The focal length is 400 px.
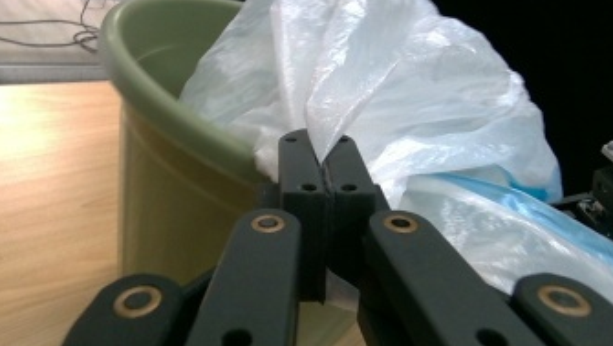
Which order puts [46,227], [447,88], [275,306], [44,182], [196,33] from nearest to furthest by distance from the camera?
[275,306] < [447,88] < [196,33] < [46,227] < [44,182]

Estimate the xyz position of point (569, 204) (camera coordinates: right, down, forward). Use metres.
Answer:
(0.220, 0.026, 0.339)

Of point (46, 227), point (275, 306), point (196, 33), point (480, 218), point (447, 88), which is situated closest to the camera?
point (275, 306)

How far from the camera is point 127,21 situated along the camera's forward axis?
18.5 centimetres

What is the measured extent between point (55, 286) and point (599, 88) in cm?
124.1

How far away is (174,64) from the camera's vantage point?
253 millimetres

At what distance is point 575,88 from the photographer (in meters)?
1.071

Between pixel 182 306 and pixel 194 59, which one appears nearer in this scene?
pixel 182 306

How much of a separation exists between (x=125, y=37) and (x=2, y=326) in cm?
19.8

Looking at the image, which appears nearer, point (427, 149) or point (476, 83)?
point (427, 149)

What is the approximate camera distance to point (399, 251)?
69 millimetres

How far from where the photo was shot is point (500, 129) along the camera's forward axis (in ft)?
0.549

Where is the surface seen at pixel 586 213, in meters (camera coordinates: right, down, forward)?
(0.219, 0.032, 0.318)

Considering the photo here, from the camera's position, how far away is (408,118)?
0.156m

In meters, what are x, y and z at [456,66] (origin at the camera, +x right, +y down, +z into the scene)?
(0.064, -0.046, 0.173)

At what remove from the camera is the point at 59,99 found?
440 millimetres

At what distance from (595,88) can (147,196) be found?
1215 millimetres

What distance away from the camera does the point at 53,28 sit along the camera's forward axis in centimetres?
190.0

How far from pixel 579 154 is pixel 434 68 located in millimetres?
1156

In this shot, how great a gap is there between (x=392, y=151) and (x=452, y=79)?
0.051 meters

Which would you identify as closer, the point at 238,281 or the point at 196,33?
the point at 238,281

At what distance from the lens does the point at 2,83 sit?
142.6cm

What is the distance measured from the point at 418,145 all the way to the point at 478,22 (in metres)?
1.206
